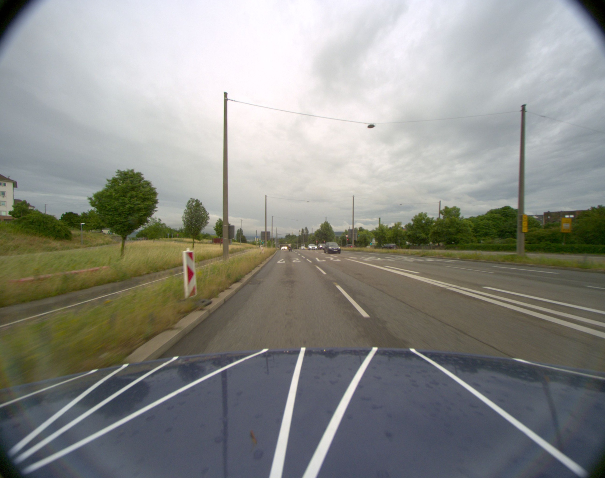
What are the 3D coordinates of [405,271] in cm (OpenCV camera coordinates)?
(558, 163, 1169)

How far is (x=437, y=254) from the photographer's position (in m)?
22.9

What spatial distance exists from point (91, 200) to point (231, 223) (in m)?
27.7

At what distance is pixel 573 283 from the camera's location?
8425mm

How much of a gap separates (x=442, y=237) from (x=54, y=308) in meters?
55.2

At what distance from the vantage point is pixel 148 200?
16.7 meters

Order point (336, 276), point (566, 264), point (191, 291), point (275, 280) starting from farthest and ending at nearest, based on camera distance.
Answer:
point (566, 264)
point (336, 276)
point (275, 280)
point (191, 291)

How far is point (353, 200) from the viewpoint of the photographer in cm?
4662

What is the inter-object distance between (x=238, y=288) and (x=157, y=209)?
552 inches

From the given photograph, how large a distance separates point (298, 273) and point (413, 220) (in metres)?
55.3

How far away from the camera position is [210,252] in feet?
83.8

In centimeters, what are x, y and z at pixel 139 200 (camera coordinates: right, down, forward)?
(-1230, -309, 1590)

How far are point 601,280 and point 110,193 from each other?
28.0m

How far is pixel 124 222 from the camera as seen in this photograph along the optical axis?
49.9 ft

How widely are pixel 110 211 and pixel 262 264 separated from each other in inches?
447

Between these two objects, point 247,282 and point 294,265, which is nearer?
point 247,282

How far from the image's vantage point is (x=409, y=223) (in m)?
57.6

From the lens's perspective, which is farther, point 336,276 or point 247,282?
point 336,276

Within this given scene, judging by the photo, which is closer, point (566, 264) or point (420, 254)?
point (566, 264)

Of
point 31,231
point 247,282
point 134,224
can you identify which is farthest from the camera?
point 31,231

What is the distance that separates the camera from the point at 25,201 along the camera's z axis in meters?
76.4

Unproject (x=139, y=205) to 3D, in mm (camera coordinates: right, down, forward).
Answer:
(-12294, -2658, 15904)

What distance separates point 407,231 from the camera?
57.4 m
